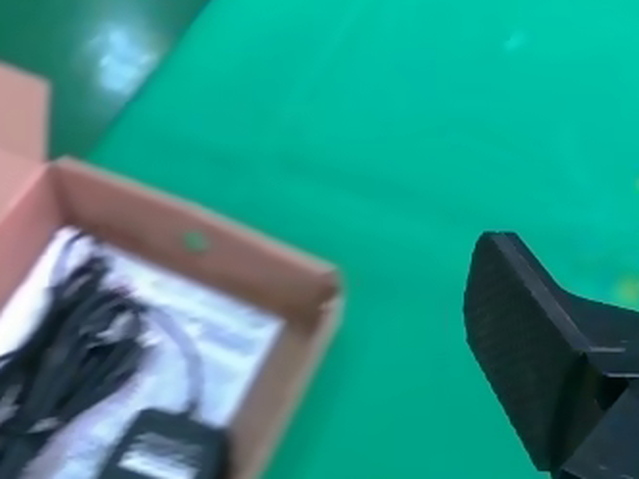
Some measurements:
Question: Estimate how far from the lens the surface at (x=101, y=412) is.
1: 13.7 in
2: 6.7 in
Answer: 1

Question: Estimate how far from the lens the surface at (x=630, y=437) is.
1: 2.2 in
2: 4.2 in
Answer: 2

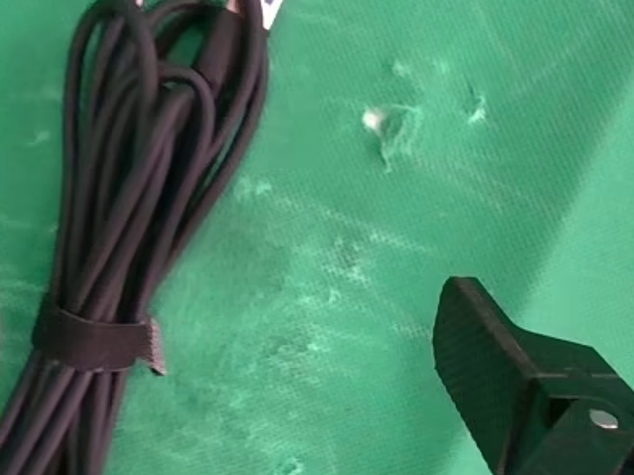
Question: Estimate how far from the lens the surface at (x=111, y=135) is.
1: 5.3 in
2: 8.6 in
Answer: 1

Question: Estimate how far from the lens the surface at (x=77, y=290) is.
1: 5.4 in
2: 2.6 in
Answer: 1

